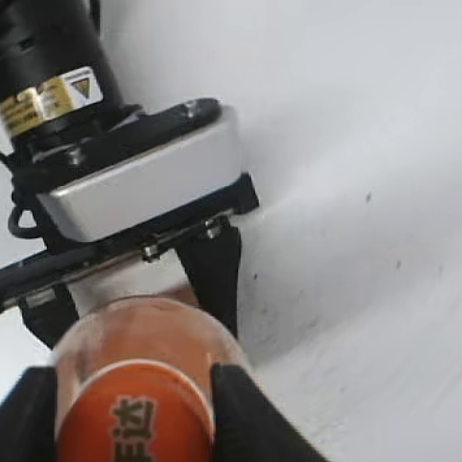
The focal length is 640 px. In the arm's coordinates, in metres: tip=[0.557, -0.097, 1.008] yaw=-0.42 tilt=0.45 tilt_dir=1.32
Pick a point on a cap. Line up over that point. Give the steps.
Cap: pixel (133, 447)
Spot straight below the gripper: (136, 420)
Offset right in the image ≈ 0.000 m
Offset up in the image ≈ -0.002 m
Image right, in the arm's axes = (cos(yaw), sin(yaw)) = (cos(-0.42), sin(-0.42)) = (0.913, -0.408)
Image up, in the arm's axes = (-sin(yaw), cos(yaw)) = (0.408, 0.913)
Move = offset right * image right + offset up * image up = 0.000 * (0.913, -0.408) + (-0.002) * (0.408, 0.913) = (-0.001, -0.002) m
Goal = tip + move = (0.557, -0.097) + (-0.001, -0.002) = (0.556, -0.099) m
Length of the move = sqrt((-0.001)^2 + (-0.002)^2) = 0.002 m
Already lined up (within 0.02 m)? 0.002 < 0.02, so yes
